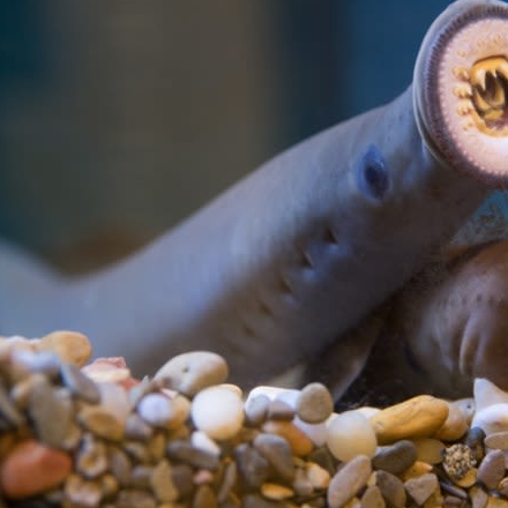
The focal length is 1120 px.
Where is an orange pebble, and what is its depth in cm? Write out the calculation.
Pixel: (32, 469)
Edge pixels: (0, 482), (69, 456)
Size in pixels = √((69 − 0)² + (482 − 456)²) = 74 px
Real size ≈ 1.0 cm
Distance = focal length × real size / size in pixels = 1120 × 1.0 / 74 = 15.1 cm
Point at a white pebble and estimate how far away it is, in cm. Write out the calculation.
Pixel: (193, 372)
Edge pixels: (155, 378), (226, 366)
Size in pixels = √((226 − 155)² + (378 − 366)²) = 72 px
Real size ≈ 1.2 cm
Distance = focal length × real size / size in pixels = 1120 × 1.2 / 72 = 18.7 cm
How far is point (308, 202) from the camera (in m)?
0.237
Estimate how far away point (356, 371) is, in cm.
21.3
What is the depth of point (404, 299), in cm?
21.2
